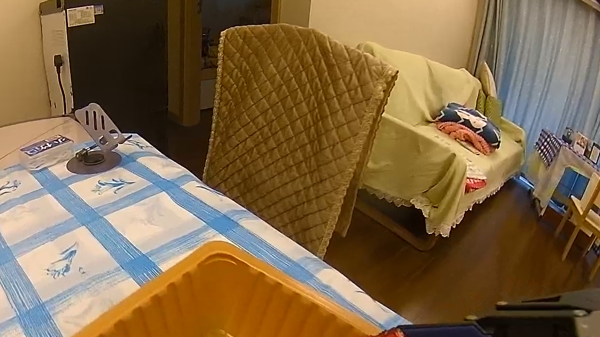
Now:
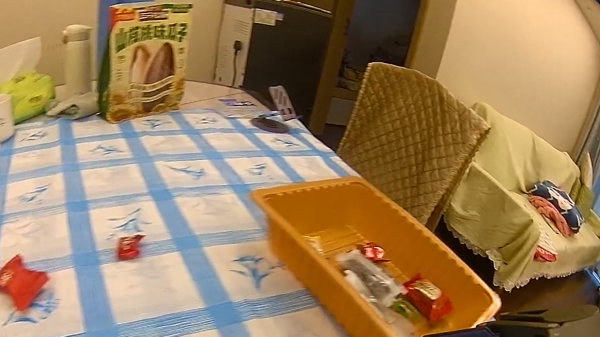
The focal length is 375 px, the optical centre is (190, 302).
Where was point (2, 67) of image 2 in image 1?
out of view
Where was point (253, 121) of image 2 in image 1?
[71, 163]
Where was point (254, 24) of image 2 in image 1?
[70, 29]
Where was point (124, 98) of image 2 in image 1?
out of view
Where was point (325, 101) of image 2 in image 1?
[194, 88]
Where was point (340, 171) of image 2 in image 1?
[199, 208]
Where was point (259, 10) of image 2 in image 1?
[72, 10]
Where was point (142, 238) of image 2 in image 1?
out of view
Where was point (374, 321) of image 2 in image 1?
out of view
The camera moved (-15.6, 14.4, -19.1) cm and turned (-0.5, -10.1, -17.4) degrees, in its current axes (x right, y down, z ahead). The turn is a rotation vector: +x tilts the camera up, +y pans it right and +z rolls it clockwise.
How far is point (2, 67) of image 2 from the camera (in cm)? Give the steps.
Same point in image 1: out of view, so can't triangulate
Depth by eye ~ 58.6 cm
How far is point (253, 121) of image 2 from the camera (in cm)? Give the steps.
Same point in image 1: (71, 163)
Lens distortion: too large to triangulate
Depth by eye ~ 74.9 cm
